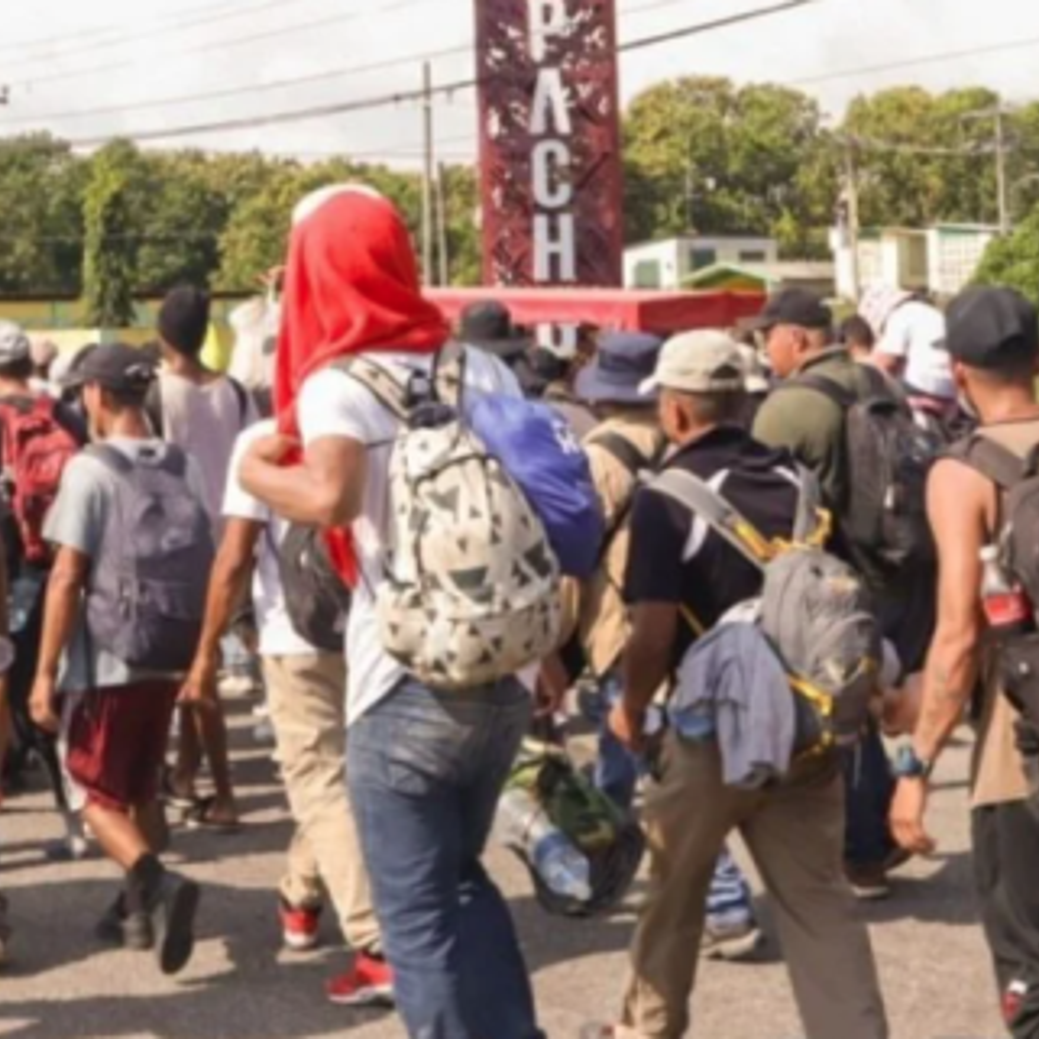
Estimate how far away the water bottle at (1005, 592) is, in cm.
464.1
